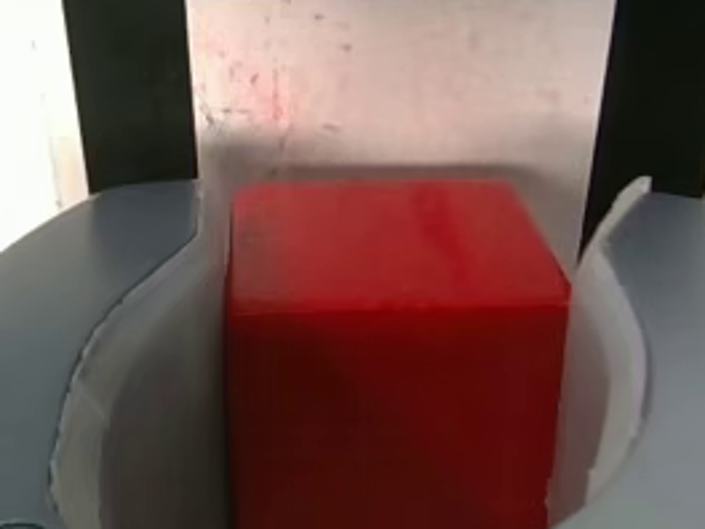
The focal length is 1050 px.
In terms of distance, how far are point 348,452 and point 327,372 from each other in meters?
0.010

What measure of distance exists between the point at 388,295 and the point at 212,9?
0.188ft

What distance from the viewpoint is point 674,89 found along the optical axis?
0.161 metres

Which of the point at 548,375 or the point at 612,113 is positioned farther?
the point at 612,113

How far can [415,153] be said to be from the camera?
6.50 inches

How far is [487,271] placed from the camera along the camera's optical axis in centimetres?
12.6

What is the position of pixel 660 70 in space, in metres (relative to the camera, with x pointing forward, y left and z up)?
(0.160, -0.045, 0.028)

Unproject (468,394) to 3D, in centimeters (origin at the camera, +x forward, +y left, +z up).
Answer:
(11.9, -1.3, -1.5)

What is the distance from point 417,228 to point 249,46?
0.133 ft

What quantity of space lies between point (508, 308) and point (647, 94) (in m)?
0.059

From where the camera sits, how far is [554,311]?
11.8 cm

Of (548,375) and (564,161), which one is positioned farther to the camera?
(564,161)

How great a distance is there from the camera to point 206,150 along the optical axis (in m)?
0.163

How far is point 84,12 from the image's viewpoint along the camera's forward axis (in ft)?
0.493

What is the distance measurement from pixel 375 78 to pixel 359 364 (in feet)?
0.184

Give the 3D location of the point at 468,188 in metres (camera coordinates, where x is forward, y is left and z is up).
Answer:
(0.149, -0.016, 0.011)

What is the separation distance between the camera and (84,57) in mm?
154

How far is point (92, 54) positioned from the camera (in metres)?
0.154

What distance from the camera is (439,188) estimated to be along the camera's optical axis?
0.149 metres
